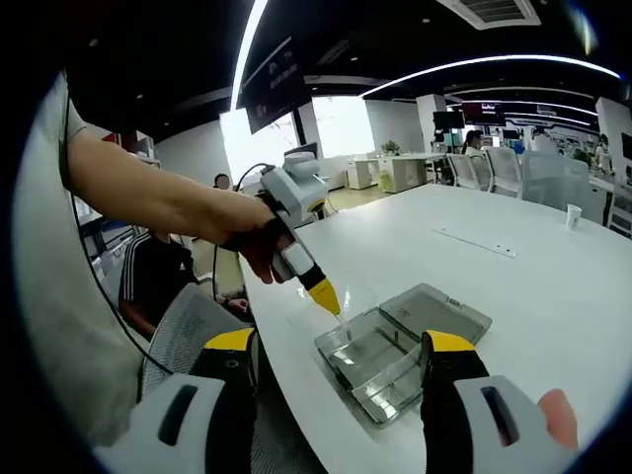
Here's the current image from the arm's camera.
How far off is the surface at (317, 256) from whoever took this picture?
Roughly 62.7 cm
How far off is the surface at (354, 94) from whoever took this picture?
Roughly 454.3 cm
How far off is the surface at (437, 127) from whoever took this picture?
Roughly 319.4 cm
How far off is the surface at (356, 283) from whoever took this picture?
Roughly 46.4 cm
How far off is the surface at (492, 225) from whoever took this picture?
Roughly 55.9 cm
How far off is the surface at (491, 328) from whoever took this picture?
Roughly 24.9 cm
